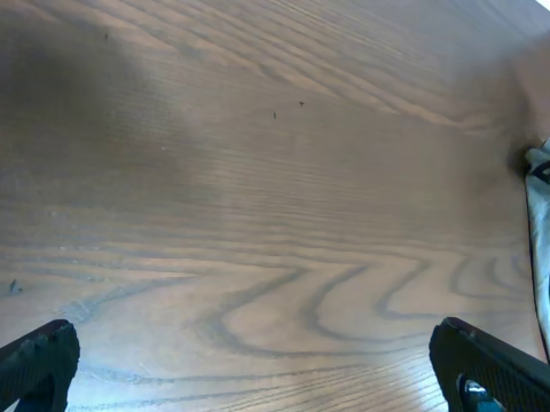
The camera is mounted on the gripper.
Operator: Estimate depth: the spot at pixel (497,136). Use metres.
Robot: The spot at pixel (497,136) has a depth from the camera of 0.608 m.
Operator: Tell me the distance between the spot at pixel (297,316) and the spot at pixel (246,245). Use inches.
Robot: The straight-line distance between the spot at pixel (297,316) and the spot at pixel (246,245) is 3.2 in.
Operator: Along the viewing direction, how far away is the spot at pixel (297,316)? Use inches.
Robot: The spot at pixel (297,316) sits 13.0 in from the camera.
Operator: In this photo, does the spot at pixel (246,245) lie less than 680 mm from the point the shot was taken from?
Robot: Yes
